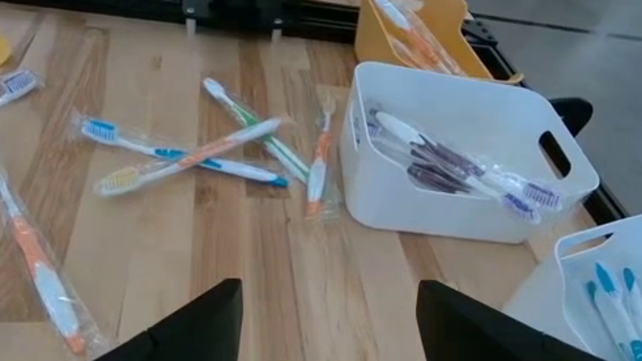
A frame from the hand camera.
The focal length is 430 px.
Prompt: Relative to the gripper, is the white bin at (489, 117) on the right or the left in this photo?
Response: right

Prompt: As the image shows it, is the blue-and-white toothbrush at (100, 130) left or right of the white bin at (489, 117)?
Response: left

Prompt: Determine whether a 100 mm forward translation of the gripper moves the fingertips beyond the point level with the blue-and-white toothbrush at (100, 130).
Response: no

